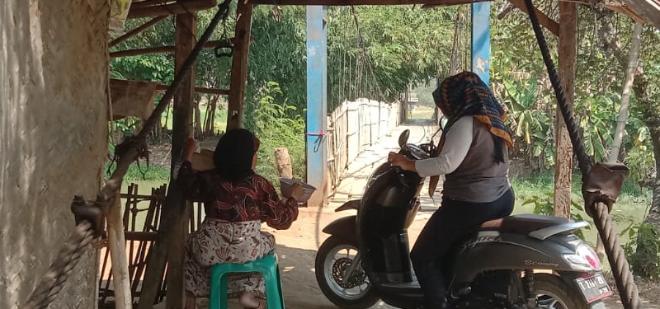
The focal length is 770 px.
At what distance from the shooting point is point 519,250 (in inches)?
162

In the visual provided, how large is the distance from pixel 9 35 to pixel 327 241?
11.3 ft

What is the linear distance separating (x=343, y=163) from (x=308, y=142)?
116 inches

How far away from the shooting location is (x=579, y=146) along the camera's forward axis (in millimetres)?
3155

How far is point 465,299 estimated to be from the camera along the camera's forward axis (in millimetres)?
4372

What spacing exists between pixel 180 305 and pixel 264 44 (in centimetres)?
1428

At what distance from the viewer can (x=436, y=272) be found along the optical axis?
442 centimetres

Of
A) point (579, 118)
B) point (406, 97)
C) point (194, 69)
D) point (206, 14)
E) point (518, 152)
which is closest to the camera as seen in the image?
point (194, 69)

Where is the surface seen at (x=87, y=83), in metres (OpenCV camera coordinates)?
(-0.86, -0.25, 2.71)

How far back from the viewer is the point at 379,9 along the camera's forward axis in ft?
67.1

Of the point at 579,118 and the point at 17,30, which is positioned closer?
the point at 17,30

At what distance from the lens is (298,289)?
18.9ft

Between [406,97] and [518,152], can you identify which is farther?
[406,97]

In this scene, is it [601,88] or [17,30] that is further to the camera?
[601,88]

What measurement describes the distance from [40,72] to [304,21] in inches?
677

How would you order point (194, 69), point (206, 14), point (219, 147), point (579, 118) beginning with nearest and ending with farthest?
point (219, 147) < point (194, 69) < point (579, 118) < point (206, 14)

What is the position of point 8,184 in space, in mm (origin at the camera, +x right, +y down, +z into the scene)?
(-885, 84, 2099)

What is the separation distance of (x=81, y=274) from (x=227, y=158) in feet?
4.61

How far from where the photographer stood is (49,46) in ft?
7.77

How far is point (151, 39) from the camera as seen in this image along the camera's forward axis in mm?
17292

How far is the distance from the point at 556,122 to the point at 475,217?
3206mm

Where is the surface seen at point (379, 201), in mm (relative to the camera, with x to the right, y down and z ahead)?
(300, 291, 4759)

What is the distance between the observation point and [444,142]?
4253 mm
